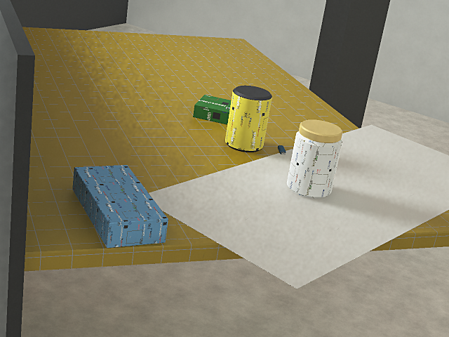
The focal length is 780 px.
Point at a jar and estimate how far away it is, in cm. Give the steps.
Pixel: (315, 159)
Endpoints: (307, 197), (322, 121)
Span in pixels = sqrt((322 - 307)**2 + (197 - 121)**2) = 77 px
Actual span ~ 13.2 cm
Distance from the camera = focal length * actual span / span in pixels = 780 * 13.2 / 77 = 133.7 cm
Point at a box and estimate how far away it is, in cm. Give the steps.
Pixel: (119, 206)
Endpoints: (91, 221), (145, 189)
Span in pixels = sqrt((145 - 91)**2 + (221 - 189)**2) = 63 px
Actual span ~ 9.5 cm
Distance from the camera = focal length * actual span / span in pixels = 780 * 9.5 / 63 = 117.6 cm
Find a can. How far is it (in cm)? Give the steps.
Pixel: (248, 119)
Endpoints: (242, 151), (253, 86)
Span in pixels = sqrt((253 - 242)**2 + (151 - 86)**2) = 66 px
Actual span ~ 12.3 cm
Distance from the camera = focal length * actual span / span in pixels = 780 * 12.3 / 66 = 145.4 cm
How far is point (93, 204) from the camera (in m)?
1.120
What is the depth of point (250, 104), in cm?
143.0
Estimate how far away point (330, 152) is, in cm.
128.6
